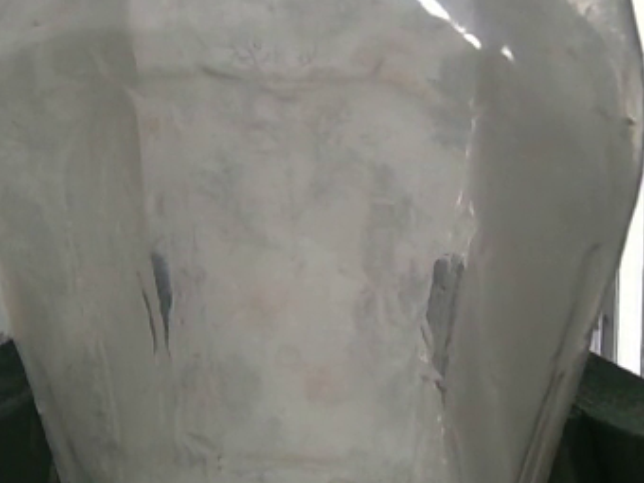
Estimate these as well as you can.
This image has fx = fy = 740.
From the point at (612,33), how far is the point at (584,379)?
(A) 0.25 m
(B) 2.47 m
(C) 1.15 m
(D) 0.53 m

A

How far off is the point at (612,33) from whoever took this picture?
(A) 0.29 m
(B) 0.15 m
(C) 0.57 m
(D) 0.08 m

A

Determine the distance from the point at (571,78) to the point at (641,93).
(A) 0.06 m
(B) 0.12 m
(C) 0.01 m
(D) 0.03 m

D

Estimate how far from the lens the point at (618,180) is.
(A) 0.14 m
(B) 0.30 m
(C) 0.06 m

B

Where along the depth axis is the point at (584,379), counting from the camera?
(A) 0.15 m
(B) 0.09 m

B

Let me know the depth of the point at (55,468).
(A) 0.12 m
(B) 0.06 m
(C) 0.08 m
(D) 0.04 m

C

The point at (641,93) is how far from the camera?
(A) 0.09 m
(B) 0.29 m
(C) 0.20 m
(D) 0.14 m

B

